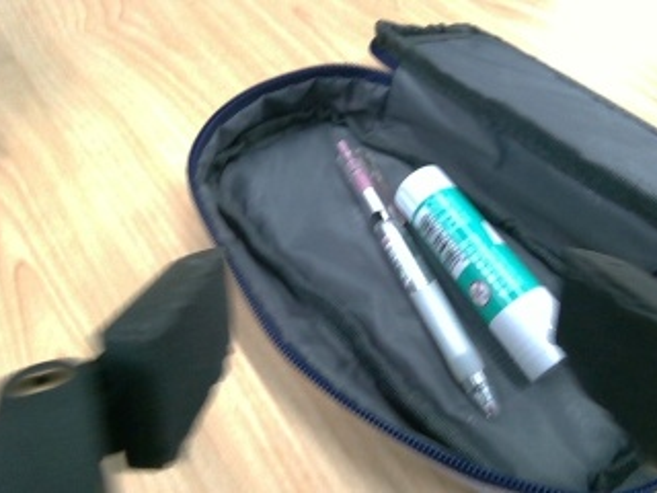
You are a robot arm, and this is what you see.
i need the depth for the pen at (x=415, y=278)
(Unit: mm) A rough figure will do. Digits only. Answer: 183
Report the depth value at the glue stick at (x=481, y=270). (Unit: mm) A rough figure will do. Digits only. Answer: 168
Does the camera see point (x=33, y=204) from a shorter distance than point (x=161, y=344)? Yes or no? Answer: no
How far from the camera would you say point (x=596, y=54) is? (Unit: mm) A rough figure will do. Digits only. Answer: 277
